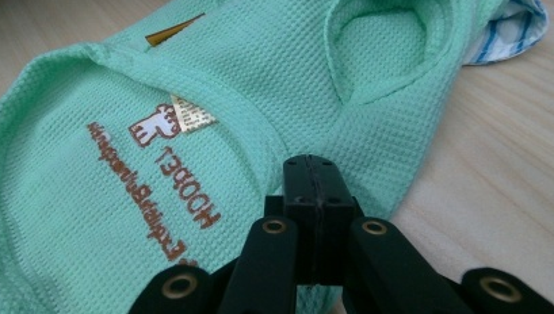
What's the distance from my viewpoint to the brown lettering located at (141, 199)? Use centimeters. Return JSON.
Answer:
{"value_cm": 10.7}
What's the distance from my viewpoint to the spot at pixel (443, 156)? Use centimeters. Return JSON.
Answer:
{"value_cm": 11.7}
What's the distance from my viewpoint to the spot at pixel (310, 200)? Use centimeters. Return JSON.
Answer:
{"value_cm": 7.5}
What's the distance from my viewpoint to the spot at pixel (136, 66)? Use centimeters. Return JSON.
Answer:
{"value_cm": 14.4}
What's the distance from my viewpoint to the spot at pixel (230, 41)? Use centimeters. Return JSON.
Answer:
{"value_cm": 12.8}
